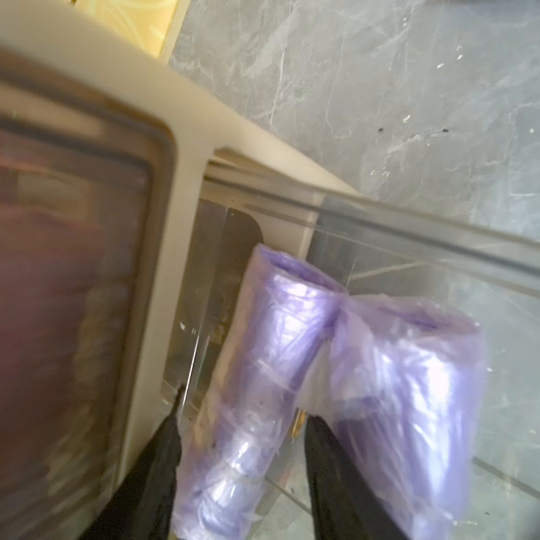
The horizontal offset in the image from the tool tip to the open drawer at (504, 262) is 139 millimeters to the right.
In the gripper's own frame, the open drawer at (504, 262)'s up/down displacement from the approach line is 17 millimeters up.
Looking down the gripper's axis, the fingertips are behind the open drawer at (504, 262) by 77 millimeters.
